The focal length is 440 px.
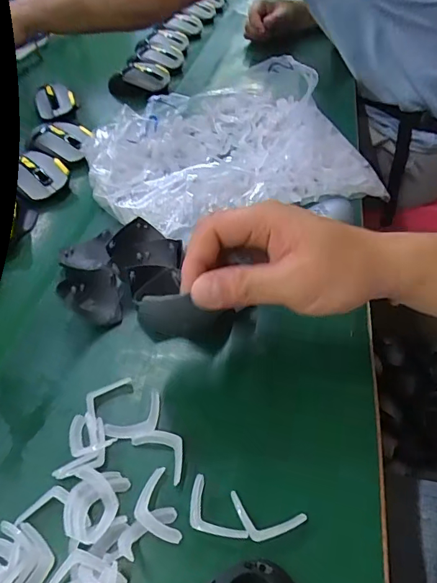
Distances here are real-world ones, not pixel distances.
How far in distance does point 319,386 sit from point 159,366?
5.06 inches

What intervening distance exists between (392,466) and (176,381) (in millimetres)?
513

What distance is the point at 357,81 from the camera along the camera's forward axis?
2.469 ft

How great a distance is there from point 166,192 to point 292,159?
0.166m

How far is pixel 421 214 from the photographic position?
882 mm

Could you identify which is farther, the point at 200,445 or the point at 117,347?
the point at 117,347

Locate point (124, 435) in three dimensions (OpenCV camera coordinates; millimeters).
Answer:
(-66, 101, 311)

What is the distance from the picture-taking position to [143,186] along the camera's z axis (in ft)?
1.594

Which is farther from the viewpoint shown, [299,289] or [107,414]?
[107,414]

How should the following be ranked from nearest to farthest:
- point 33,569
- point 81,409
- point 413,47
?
1. point 33,569
2. point 81,409
3. point 413,47

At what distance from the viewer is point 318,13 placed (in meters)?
0.729

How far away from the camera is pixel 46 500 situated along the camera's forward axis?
28.2cm

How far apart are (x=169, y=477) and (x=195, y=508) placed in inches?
1.04

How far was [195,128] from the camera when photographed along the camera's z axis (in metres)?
0.615

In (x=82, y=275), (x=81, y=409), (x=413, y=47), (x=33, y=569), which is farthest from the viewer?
(x=413, y=47)

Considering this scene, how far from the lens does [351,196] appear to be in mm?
510

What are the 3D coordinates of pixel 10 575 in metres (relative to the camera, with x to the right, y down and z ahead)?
(-0.119, 0.163, 0.253)

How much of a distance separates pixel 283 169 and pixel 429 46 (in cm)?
39.0

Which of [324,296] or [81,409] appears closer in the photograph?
[324,296]

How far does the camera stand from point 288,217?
0.285m

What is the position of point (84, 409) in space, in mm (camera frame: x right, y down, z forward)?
(-99, 87, 326)

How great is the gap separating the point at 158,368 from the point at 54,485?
0.110 m

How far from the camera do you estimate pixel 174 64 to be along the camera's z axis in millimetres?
801
